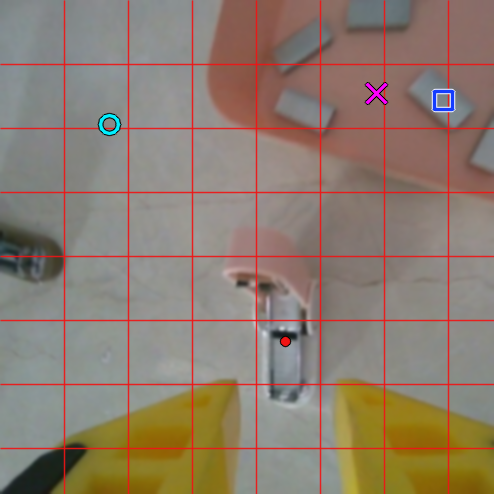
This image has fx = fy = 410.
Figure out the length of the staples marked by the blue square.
About 2.7 cm.
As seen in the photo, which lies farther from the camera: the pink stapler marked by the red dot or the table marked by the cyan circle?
The table.
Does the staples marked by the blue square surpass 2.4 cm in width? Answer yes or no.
No.
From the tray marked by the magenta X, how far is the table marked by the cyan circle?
About 14.4 cm.
